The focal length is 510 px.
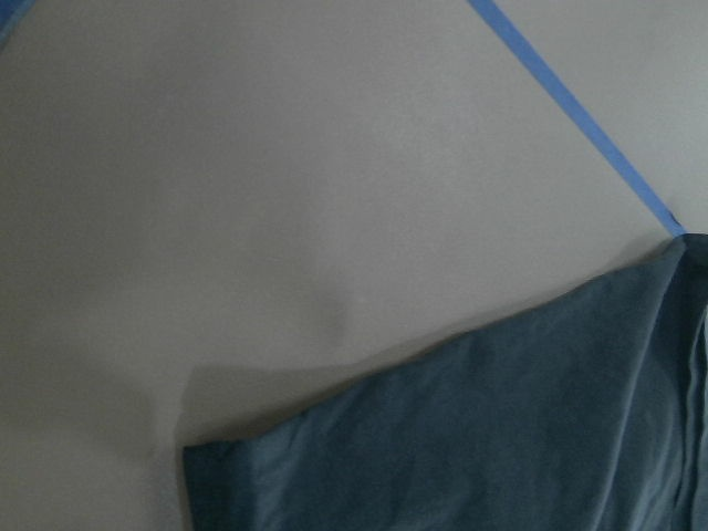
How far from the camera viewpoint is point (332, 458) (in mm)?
193

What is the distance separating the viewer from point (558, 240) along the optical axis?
0.820ft

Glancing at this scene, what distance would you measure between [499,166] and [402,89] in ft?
0.194

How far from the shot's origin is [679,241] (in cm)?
29.5

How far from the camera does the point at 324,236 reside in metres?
0.193

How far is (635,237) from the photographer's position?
279mm

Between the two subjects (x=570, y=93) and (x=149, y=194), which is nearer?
(x=149, y=194)

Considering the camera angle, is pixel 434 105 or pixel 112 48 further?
pixel 434 105

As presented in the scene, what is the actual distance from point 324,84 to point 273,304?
8.2cm

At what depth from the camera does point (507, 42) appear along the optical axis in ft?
0.742

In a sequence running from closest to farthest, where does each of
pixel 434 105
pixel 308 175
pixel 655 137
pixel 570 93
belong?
pixel 308 175, pixel 434 105, pixel 570 93, pixel 655 137

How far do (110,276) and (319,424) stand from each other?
0.089 metres

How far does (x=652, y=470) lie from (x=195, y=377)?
0.261 metres

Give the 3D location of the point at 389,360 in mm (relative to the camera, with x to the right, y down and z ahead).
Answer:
(14, 37, 208)

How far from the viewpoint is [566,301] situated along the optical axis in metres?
0.254

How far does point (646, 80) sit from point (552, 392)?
0.574 feet

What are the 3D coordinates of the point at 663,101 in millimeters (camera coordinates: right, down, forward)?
(172, -93, 285)

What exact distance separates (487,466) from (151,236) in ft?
0.560

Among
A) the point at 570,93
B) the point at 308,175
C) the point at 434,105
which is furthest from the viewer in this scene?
the point at 570,93

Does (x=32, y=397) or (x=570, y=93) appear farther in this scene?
(x=570, y=93)

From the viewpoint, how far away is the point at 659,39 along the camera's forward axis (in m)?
0.279

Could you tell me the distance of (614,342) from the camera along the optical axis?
264 mm

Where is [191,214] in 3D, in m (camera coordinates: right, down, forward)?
(-0.053, -0.018, 0.169)
